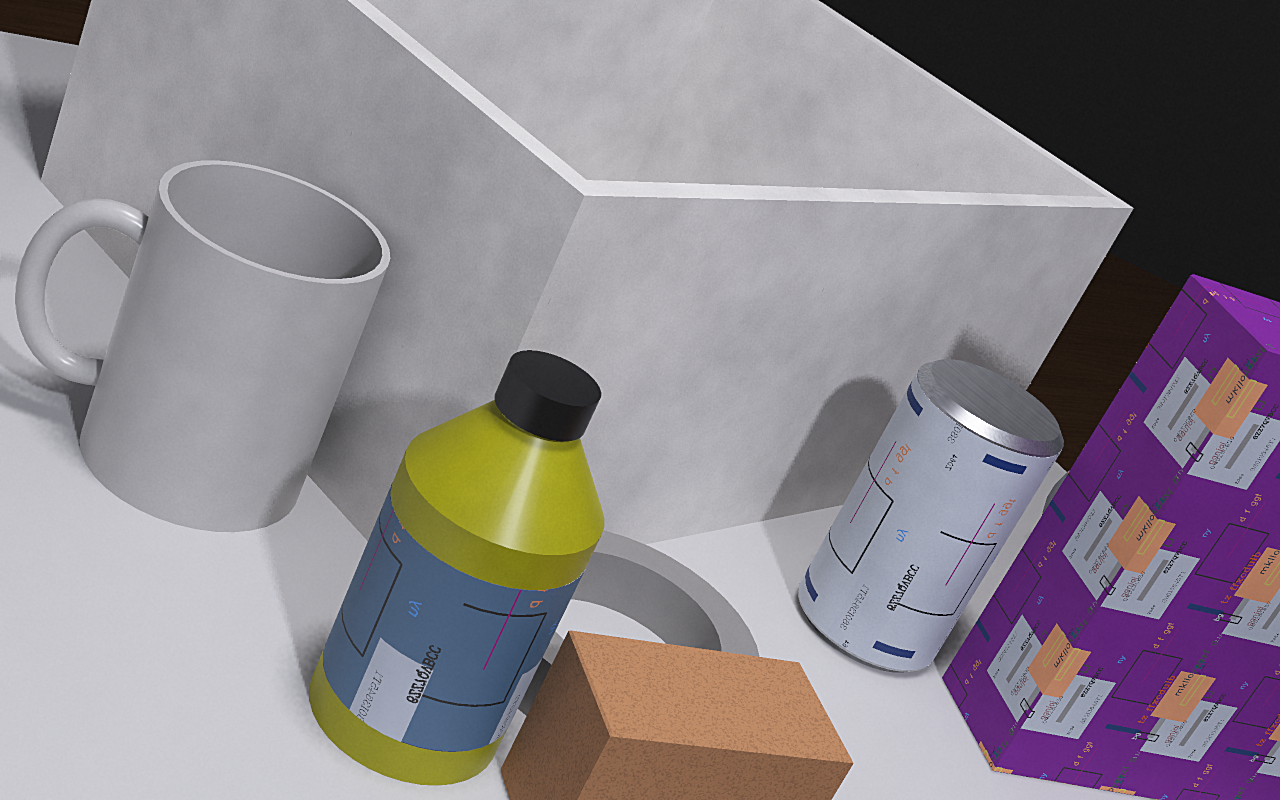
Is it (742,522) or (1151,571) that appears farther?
(742,522)

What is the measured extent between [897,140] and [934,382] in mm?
287

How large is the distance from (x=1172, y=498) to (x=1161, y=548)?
2.3 cm

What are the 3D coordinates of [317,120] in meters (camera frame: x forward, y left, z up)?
(0.671, 0.123, 0.107)

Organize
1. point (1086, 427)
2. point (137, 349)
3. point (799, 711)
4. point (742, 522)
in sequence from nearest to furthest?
1. point (799, 711)
2. point (137, 349)
3. point (742, 522)
4. point (1086, 427)

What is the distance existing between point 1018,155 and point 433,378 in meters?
0.401

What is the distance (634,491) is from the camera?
0.718 m

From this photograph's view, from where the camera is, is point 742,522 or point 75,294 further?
point 742,522

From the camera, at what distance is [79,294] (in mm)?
737

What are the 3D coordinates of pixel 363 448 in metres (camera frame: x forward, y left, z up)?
(0.666, 0.105, -0.018)

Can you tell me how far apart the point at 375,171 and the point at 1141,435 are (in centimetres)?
30.7

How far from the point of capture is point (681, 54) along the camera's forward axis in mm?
1043

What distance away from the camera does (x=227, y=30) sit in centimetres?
70.5

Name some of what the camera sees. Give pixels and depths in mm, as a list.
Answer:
- bottle (464, 580): 527 mm
- mug (215, 339): 595 mm

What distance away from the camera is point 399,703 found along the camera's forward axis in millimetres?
549

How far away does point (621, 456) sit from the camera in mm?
695

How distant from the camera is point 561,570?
1.757ft

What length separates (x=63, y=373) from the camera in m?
0.637
